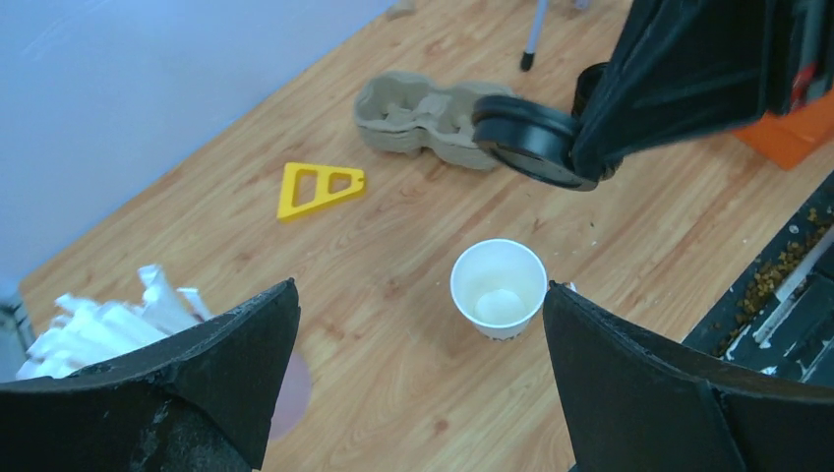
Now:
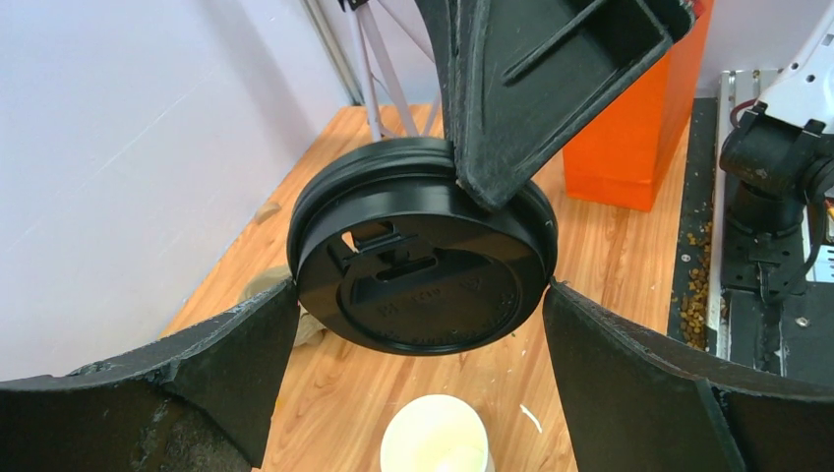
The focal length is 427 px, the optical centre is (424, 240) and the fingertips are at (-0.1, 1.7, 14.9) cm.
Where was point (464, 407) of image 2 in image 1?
[535, 258]
